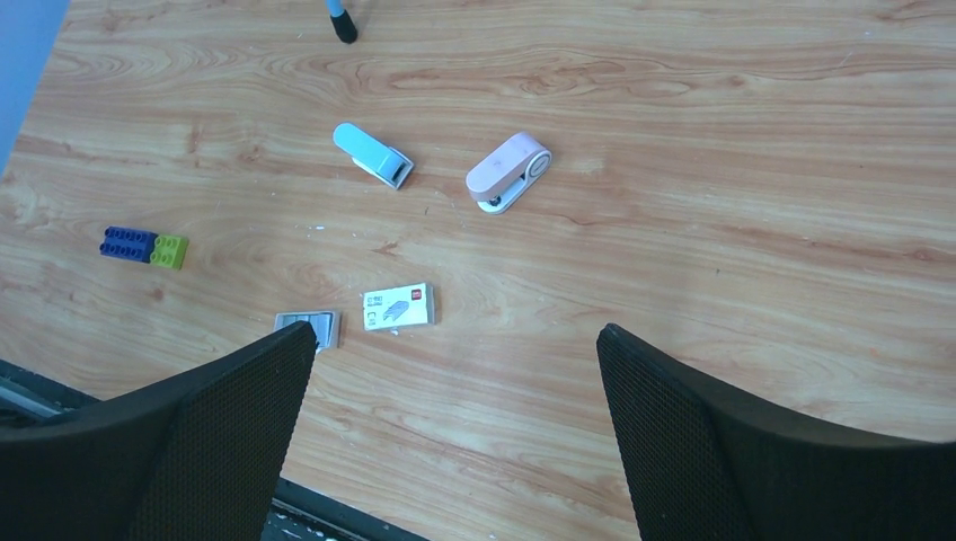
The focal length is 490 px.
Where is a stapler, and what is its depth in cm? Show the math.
Location: (509, 169)
Opposite edges: (477, 201), (537, 141)
Apparent size = sqrt((537 - 477)^2 + (201 - 141)^2) = 85 px
Actual size ≈ 6.2 cm
Distance from the camera = focal length * actual size / apparent size = 490 * 6.2 / 85 = 35.7 cm
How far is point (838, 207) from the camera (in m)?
0.31
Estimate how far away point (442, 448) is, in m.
0.36
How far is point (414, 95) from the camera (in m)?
0.44
